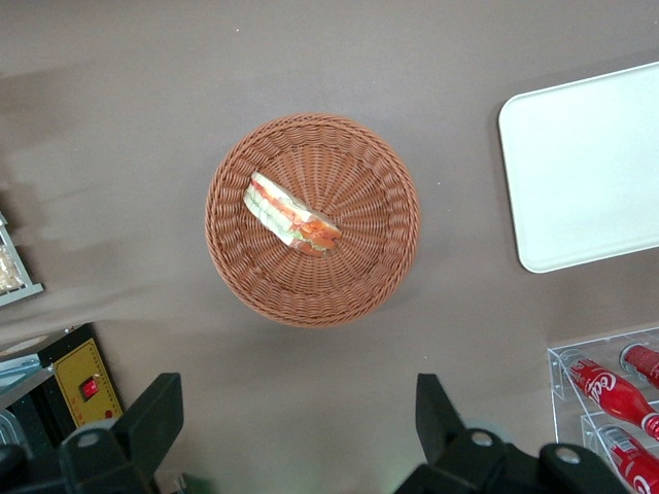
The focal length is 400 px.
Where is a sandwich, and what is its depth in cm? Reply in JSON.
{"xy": [292, 215], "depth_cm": 47.7}
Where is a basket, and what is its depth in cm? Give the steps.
Location: (235, 258)
Edges: (205, 220), (419, 220)
Span in pixels = 419 - 205 = 214 px
Real span ≈ 29.1 cm
Depth = focal length * real span / span in pixels = 400 * 29.1 / 214 = 54.4 cm
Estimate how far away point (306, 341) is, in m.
0.631
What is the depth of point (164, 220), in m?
0.594
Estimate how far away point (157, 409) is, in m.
0.127
